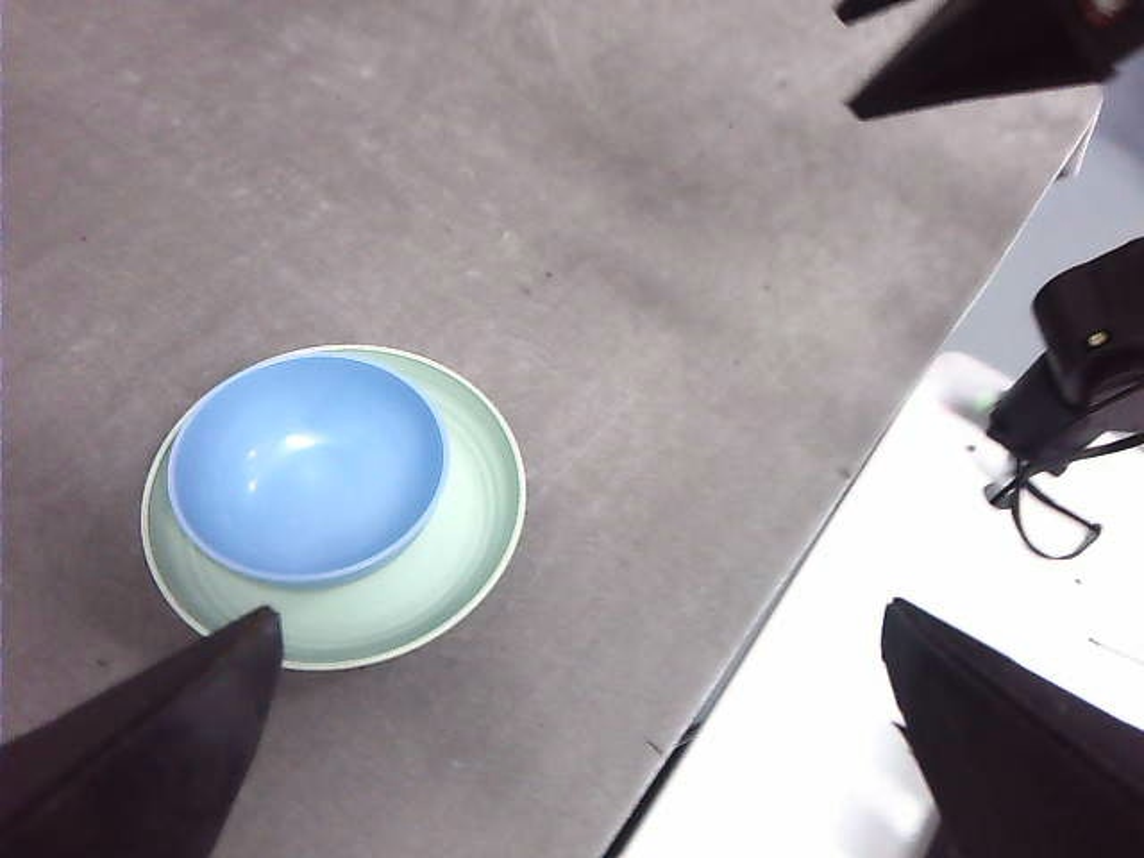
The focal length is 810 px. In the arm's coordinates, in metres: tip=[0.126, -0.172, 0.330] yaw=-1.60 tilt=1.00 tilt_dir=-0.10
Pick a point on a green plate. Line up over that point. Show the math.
Green plate: at (376, 617)
Where the gripper would land: below the picture
Offset right in the picture: about -0.080 m
Offset up in the picture: about 0.128 m
Picture right, in the arm's axes = (cos(yaw), sin(yaw)) = (cos(-1.60), sin(-1.60)) = (-0.029, -1.000)
Picture up, in the arm's axes = (-sin(yaw), cos(yaw)) = (1.000, -0.029)
Move = offset right * picture right + offset up * picture up = -0.080 * (-0.029, -1.000) + 0.128 * (1.000, -0.029) = (0.130, 0.076) m
Target = tip + move = (0.126, -0.172) + (0.130, 0.076) = (0.256, -0.096) m
Length of the move = sqrt(0.130^2 + 0.076^2) = 0.151 m
Lined up before the move (within 0.02 m)? 0.151 >= 0.02, so no
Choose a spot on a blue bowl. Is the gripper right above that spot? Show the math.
Blue bowl: at (308, 472)
Where the gripper would land: below the picture
Offset right in the picture: about -0.129 m
Offset up in the picture: about 0.210 m
Picture right, in the arm's axes = (cos(yaw), sin(yaw)) = (cos(-1.60), sin(-1.60)) = (-0.029, -1.000)
Picture up, in the arm's axes = (-sin(yaw), cos(yaw)) = (1.000, -0.029)
Move = offset right * picture right + offset up * picture up = -0.129 * (-0.029, -1.000) + 0.210 * (1.000, -0.029) = (0.214, 0.123) m
Target = tip + move = (0.126, -0.172) + (0.214, 0.123) = (0.340, -0.049) m
Length of the move = sqrt(0.214^2 + 0.123^2) = 0.247 m
Lined up (within 0.02 m)? 0.247 >= 0.02, so no
